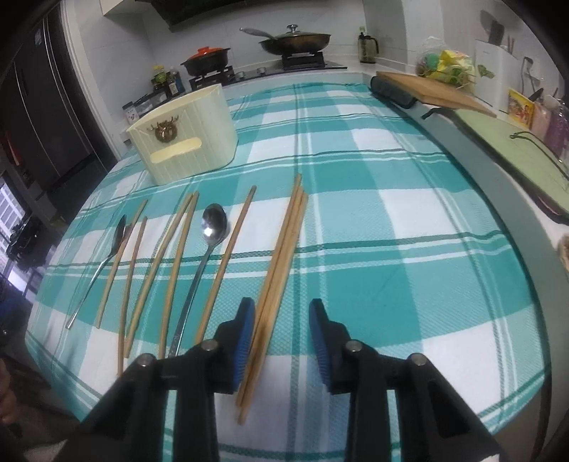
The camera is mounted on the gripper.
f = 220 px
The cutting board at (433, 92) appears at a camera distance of 10.8in.
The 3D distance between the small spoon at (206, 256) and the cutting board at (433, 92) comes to 19.8in.
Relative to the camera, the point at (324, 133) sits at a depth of 13.5in.
